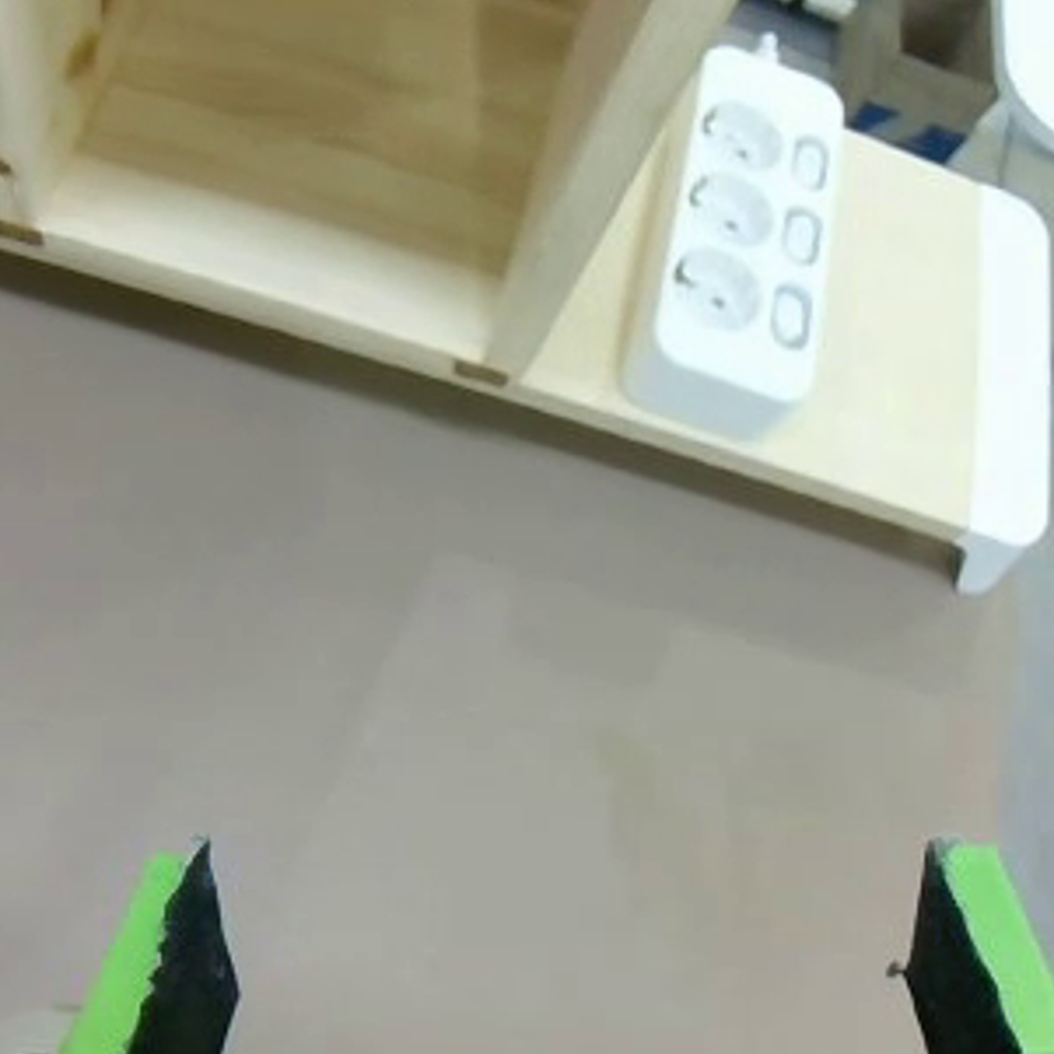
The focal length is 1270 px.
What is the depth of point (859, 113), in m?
1.848
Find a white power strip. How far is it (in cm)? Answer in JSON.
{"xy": [726, 341], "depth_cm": 48.7}
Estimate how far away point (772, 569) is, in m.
0.563
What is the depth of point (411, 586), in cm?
51.6
